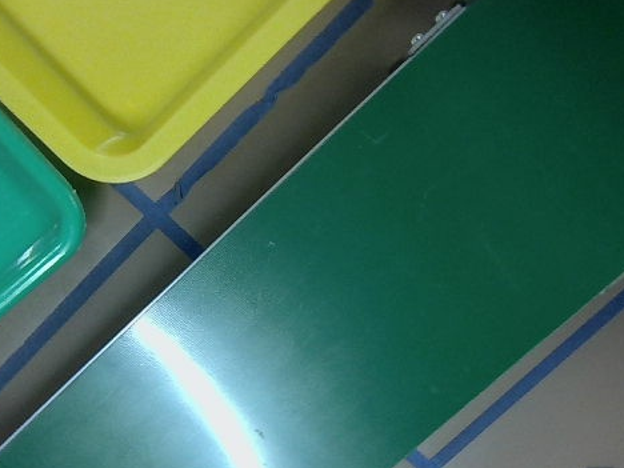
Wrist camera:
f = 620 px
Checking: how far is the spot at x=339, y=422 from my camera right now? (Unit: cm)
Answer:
31.6
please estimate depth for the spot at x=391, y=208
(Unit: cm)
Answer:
29.6
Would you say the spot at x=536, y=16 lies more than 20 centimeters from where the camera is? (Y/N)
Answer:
Y
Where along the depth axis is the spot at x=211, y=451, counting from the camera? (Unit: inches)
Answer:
12.7
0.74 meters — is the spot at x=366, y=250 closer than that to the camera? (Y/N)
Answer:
Y
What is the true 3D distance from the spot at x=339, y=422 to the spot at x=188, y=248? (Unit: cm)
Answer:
13.6
